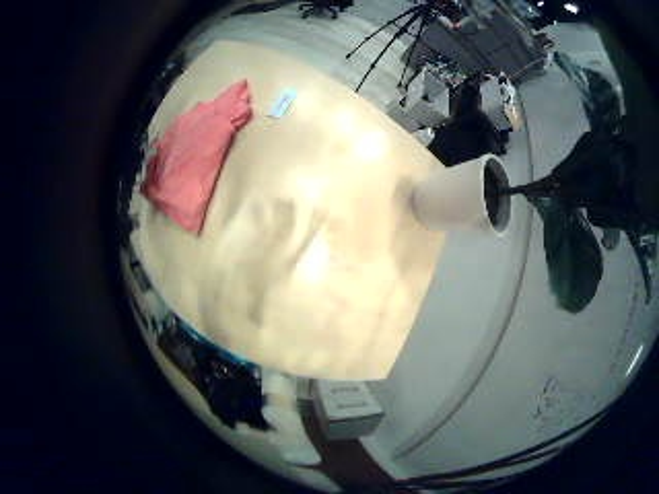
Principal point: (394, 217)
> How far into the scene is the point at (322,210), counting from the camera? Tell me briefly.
Roughly 31.2 cm from the viewpoint.
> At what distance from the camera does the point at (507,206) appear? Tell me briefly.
It's about 34.3 cm away.
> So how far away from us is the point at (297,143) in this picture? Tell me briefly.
28.1 cm or so.
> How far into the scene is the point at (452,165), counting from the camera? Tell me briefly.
Roughly 134.4 cm.
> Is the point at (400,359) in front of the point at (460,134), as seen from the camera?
yes
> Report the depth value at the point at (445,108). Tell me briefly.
It's roughly 104.3 cm from the lens.
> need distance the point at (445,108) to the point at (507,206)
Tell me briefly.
About 111.0 cm.
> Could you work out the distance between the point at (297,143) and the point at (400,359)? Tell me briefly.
Approximately 126.3 cm.
